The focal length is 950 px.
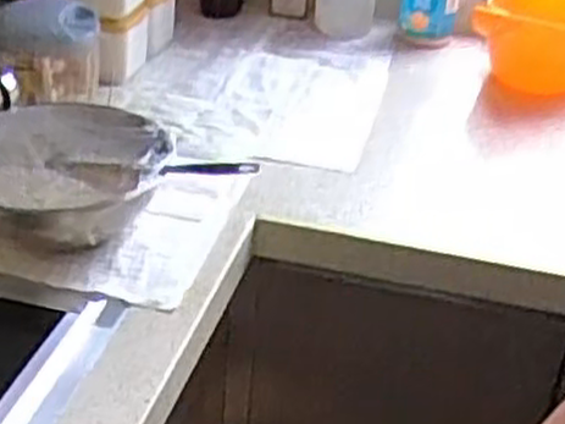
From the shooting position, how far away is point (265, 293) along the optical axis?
39.85 inches

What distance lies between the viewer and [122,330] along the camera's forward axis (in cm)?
77.2

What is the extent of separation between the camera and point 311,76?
1.237 m

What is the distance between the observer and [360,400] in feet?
3.898

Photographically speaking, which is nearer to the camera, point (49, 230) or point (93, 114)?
point (49, 230)

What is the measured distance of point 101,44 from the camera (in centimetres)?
109.1

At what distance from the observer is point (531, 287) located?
898 mm

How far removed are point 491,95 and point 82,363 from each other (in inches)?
26.52

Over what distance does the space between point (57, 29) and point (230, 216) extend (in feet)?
0.929

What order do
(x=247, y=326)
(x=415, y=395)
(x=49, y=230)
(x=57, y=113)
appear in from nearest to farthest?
(x=49, y=230) < (x=57, y=113) < (x=247, y=326) < (x=415, y=395)

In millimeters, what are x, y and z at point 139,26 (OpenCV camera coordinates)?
(-175, -226, 1153)

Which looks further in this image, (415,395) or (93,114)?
(415,395)

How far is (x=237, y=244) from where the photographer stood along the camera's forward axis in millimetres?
900

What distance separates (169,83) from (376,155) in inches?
10.46

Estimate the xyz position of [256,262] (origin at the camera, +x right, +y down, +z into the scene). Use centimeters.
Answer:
(-2.7, 5.1, 96.9)

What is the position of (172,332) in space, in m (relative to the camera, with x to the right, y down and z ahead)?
(-0.091, 0.101, 0.779)

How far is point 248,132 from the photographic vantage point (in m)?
1.101

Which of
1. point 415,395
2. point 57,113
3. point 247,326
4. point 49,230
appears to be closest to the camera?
point 49,230

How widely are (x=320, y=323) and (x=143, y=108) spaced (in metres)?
0.325

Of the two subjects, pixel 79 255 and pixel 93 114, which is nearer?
pixel 79 255

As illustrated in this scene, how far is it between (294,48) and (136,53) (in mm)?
233

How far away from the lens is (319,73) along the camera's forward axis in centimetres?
124.5

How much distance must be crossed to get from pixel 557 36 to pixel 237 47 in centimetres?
39.1
